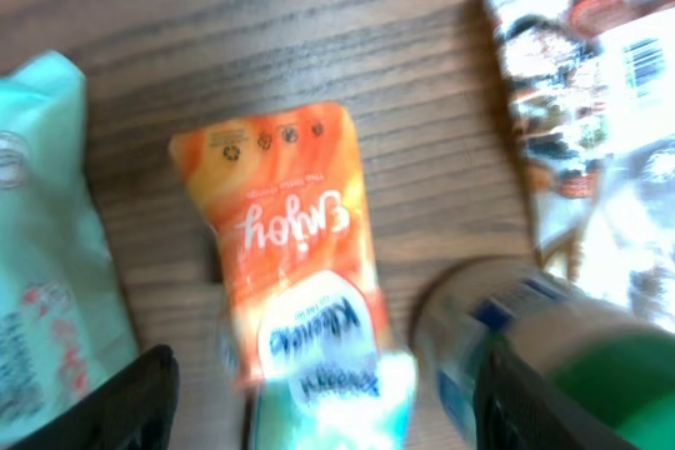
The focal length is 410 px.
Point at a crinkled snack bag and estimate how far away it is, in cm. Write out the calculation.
Location: (268, 166)
Edges: (256, 117), (320, 360)
Size in pixels = √((320 − 256)² + (360 − 117)²) = 251 px
True size ≈ 7.1 cm
Depth = focal length × true size / size in pixels = 410 × 7.1 / 251 = 11.6 cm
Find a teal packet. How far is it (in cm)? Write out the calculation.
Location: (340, 406)
Edges: (256, 400), (414, 400)
Size in pixels = 414 − 256 = 158 px
True size ≈ 5.5 cm
Depth = focal length × true size / size in pixels = 410 × 5.5 / 158 = 14.3 cm
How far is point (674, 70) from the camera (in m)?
0.121
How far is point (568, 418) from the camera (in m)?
0.061
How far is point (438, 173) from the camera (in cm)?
15.2
